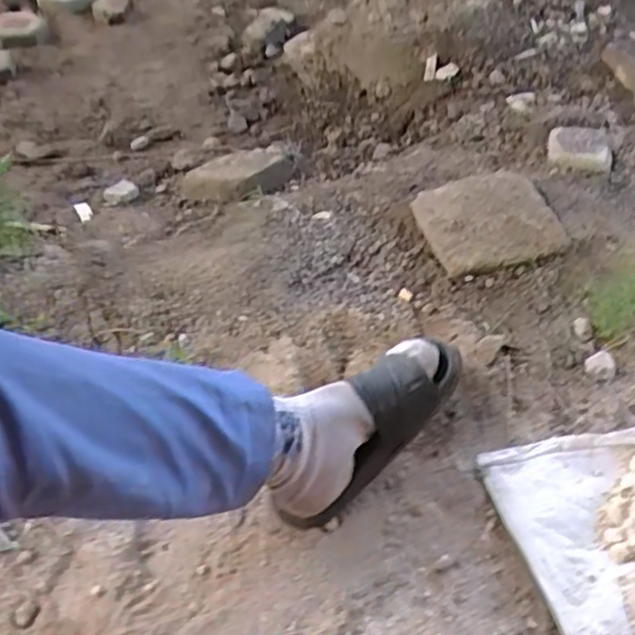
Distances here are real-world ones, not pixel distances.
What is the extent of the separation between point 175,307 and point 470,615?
1.900ft

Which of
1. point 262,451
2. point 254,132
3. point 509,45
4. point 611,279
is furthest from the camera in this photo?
point 254,132

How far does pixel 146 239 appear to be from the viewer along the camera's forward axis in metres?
1.345

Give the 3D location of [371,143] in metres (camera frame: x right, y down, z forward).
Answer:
(0.143, -0.463, 1.707)

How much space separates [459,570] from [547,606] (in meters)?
0.093

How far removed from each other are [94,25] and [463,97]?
4.635 feet

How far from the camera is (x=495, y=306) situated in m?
0.955

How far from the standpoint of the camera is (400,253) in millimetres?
1060

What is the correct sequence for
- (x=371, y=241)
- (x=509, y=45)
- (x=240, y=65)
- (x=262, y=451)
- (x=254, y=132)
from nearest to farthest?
1. (x=262, y=451)
2. (x=371, y=241)
3. (x=509, y=45)
4. (x=254, y=132)
5. (x=240, y=65)

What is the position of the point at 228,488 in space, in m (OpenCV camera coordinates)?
(-0.085, 0.164, 0.620)

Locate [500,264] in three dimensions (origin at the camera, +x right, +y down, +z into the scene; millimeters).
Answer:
(279, -81, 983)

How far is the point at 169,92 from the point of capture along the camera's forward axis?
2080 millimetres

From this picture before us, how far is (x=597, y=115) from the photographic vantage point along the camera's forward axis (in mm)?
1348

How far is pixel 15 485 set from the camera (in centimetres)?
45.2

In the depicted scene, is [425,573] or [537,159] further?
[537,159]

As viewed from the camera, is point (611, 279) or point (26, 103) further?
point (26, 103)

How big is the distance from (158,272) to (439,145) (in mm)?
715

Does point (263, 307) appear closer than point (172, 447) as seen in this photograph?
No

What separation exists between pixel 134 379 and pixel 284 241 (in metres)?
0.605

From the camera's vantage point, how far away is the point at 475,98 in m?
1.556

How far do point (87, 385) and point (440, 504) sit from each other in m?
0.438

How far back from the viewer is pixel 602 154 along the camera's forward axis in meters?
1.151

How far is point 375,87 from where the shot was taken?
6.345 feet
